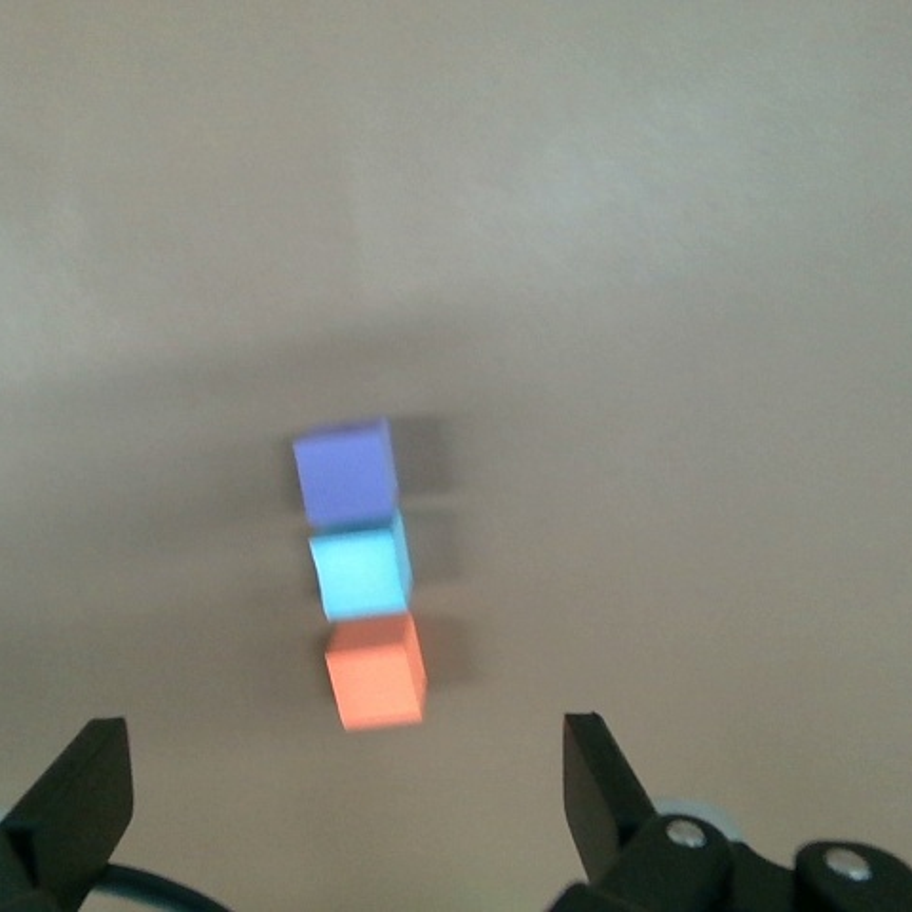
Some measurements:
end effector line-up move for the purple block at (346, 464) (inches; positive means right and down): -0.8, -0.6
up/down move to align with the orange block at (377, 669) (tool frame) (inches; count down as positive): 5.6
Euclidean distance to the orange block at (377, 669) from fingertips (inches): 15.8
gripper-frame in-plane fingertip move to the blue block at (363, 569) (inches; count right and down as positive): -0.4, 2.6
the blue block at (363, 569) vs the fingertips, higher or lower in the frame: higher
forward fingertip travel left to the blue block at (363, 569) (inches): 14.9
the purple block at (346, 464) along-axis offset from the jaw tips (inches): 14.0
